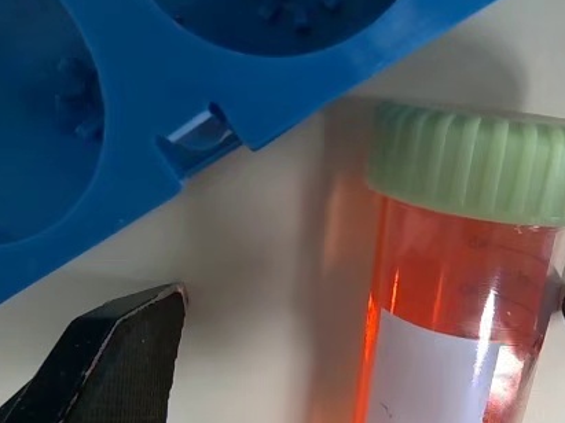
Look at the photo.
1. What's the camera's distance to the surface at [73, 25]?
~89 mm
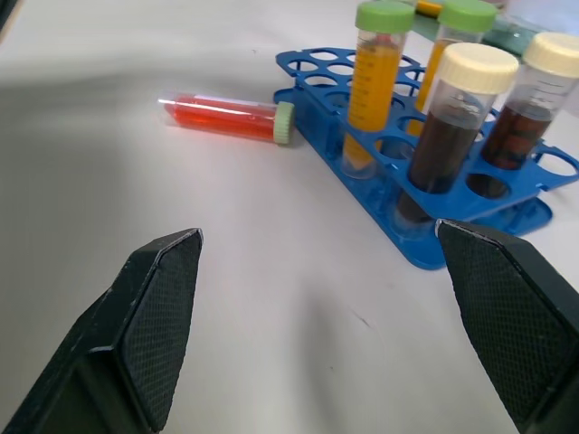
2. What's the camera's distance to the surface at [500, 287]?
~72 mm
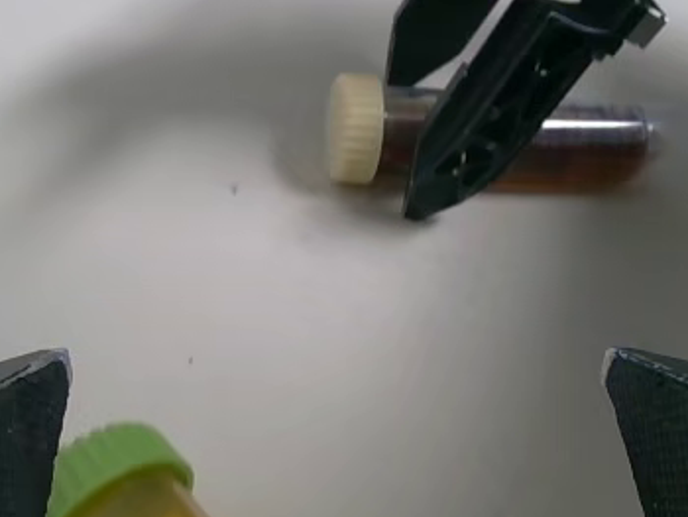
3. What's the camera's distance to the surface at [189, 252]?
~222 mm
